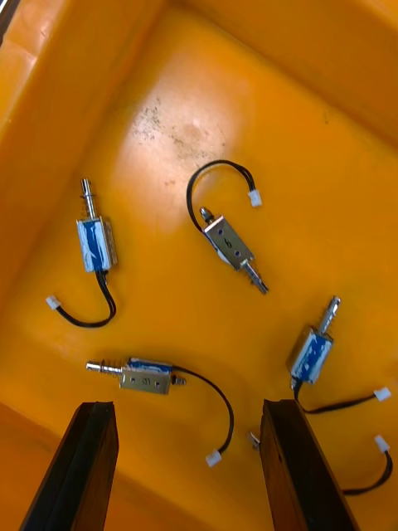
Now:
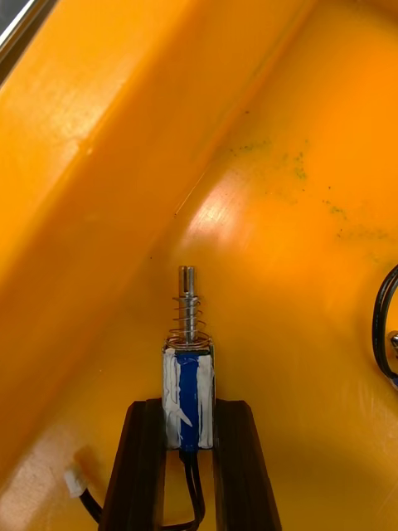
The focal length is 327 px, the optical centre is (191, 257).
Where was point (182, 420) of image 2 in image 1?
[91, 256]
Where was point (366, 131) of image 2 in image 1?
[193, 91]
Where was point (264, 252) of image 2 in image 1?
[137, 168]
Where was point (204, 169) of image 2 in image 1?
[99, 121]
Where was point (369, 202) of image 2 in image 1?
[196, 135]
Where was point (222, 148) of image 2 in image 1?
[109, 107]
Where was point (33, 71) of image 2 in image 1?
out of view
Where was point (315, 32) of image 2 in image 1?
[160, 28]
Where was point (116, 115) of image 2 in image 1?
[17, 108]
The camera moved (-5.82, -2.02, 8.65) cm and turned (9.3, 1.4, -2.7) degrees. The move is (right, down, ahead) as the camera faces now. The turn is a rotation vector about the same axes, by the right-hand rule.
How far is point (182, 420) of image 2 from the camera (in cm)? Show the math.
In image 1: (91, 256)
Lens distortion: small
With the camera's turn undone = (91, 256) rotated by (-9.3, -1.4, 2.7) degrees = (80, 305)
Disparity in y = 305 - 420 = -115 px
Pixels from centre = 305 - 257 = 48 px
Depth = (focal length × move down - pixels from centre × move ahead) / disparity = (327 × (-2.02) - 48 × 8.65) / (-115) = (-660.54 - 415.2) / (-115) = -1075.74 / (-115) = 9.4 cm
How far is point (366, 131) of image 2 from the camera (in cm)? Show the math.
In image 1: (193, 91)
Lens distortion: small
With the camera's turn undone = (193, 91) rotated by (-9.3, -1.4, 2.7) degrees = (191, 153)
Disparity in x = 191 - 366 = -175 px
Pixels from centre = 191 - 191 = 0 px
Depth = (focal length × move right - pixels from centre × move ahead) / disparity = (327 × (-5.82) - 0 × 8.65) / (-175) = (-1903.14 - 0) / (-175) = -1903.14 / (-175) = 10.9 cm
